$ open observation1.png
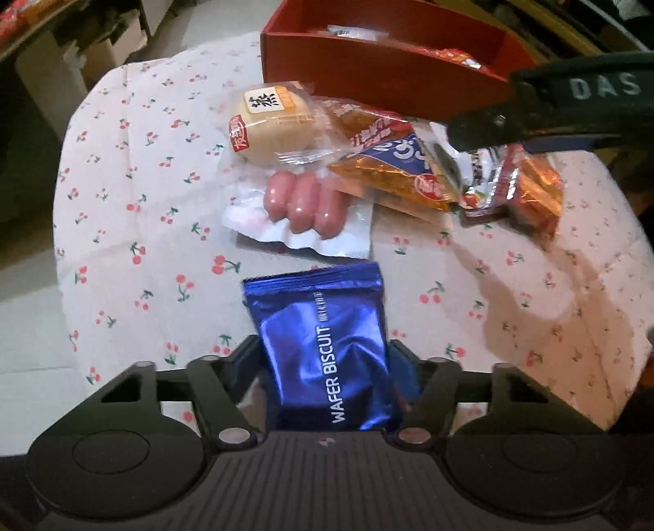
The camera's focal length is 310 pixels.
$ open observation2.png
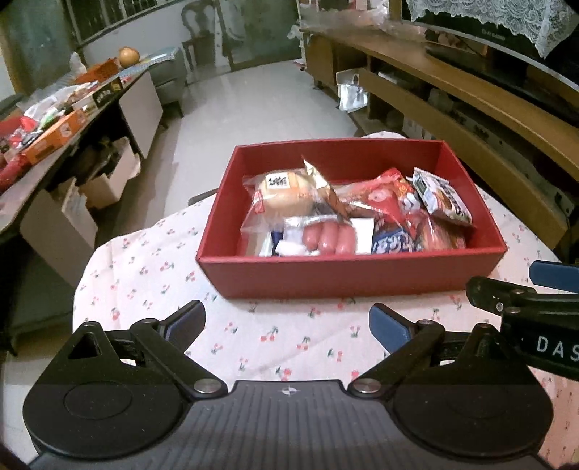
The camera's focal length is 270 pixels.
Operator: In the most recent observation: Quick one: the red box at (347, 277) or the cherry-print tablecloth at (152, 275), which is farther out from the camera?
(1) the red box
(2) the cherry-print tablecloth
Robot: (2) the cherry-print tablecloth
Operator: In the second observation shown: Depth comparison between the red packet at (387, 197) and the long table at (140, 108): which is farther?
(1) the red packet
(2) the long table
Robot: (2) the long table
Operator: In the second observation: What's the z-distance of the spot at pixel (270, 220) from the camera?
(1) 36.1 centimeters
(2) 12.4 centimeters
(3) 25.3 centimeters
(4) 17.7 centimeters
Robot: (3) 25.3 centimeters
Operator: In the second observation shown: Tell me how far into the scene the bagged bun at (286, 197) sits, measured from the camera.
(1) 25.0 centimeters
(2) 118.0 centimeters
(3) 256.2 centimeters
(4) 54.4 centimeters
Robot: (1) 25.0 centimeters
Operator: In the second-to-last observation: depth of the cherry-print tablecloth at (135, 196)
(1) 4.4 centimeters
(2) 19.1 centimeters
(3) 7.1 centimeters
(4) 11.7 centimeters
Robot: (2) 19.1 centimeters
